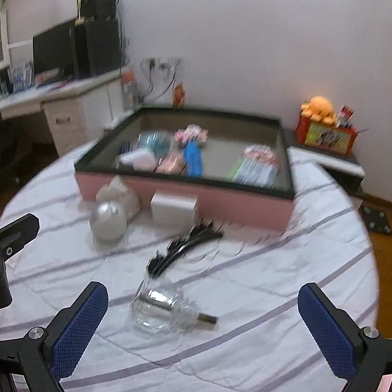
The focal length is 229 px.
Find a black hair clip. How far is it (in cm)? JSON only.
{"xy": [182, 248], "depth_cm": 23.1}
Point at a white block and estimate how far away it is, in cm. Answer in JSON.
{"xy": [173, 206], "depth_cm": 23.9}
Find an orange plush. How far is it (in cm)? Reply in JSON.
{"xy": [318, 108], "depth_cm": 95.0}
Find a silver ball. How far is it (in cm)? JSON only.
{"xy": [109, 221], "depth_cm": 22.2}
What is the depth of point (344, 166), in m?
0.978
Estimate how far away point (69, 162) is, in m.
0.362
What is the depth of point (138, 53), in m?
1.118
